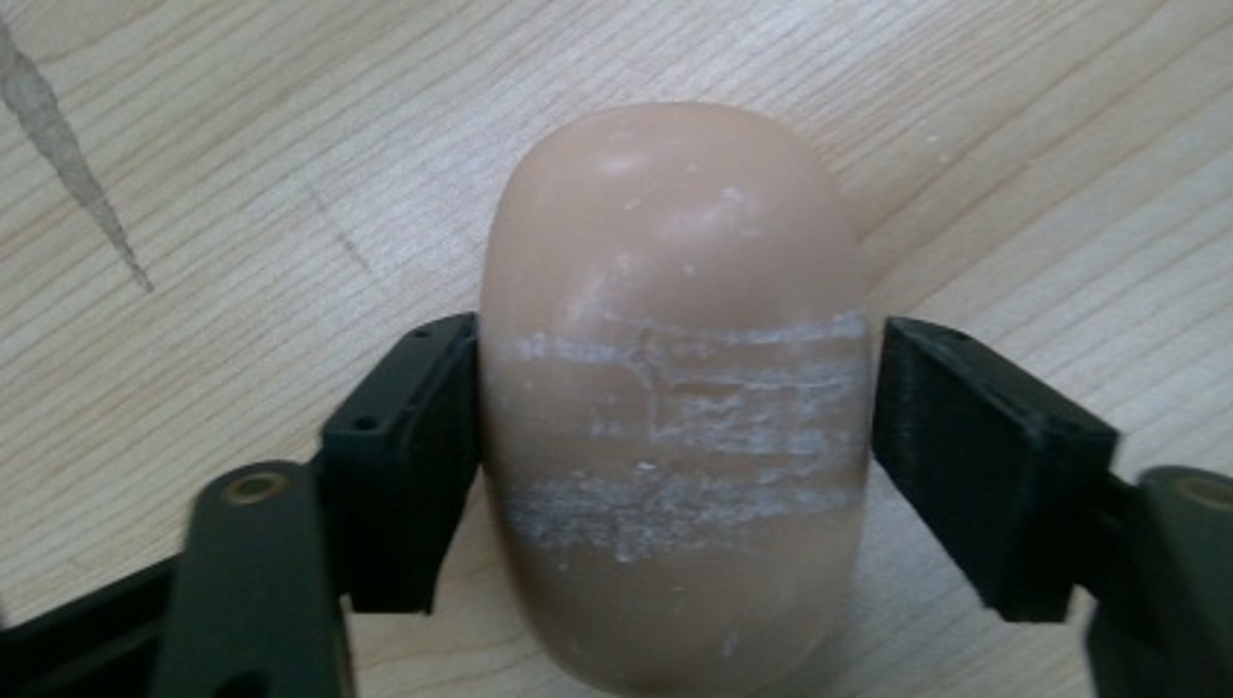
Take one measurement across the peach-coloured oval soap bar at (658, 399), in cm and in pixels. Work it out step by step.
Physical size ≈ 4.9 cm
Edges: (484, 399), (868, 399)
Size in the image = 868 - 484 = 384 px
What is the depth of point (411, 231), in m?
0.108
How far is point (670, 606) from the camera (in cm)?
7.9
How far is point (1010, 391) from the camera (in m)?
0.070
